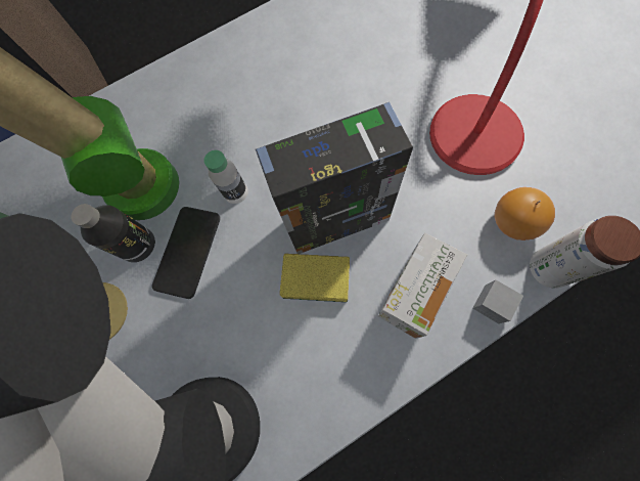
The image puts the jar located at (x=588, y=252) at a depth of 42.8 centimetres.
The image puts the block located at (x=498, y=302) at a depth of 50.4 centimetres.
The image puts the phone located at (x=186, y=253) at a depth of 59.0 centimetres.
The image puts the box located at (x=422, y=287) at a depth of 48.0 centimetres.
The image puts the spot at pixel (x=510, y=214) at a depth of 52.2 centimetres.
The image puts the spot at pixel (x=188, y=99) at a depth of 69.3 centimetres.
Measured from the camera, the spot at pixel (x=105, y=4) is 205.8 centimetres away.
Measured from the camera, the spot at pixel (x=383, y=170) is 41.3 centimetres away.
